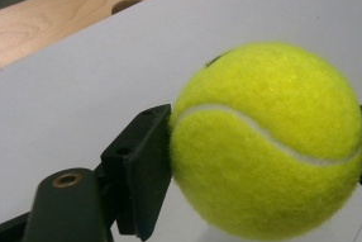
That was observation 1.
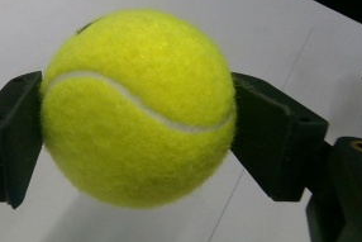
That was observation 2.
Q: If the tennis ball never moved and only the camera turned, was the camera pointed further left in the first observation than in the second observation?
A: yes
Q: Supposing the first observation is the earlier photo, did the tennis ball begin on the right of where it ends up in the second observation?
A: yes
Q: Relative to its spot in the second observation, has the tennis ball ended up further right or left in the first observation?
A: right
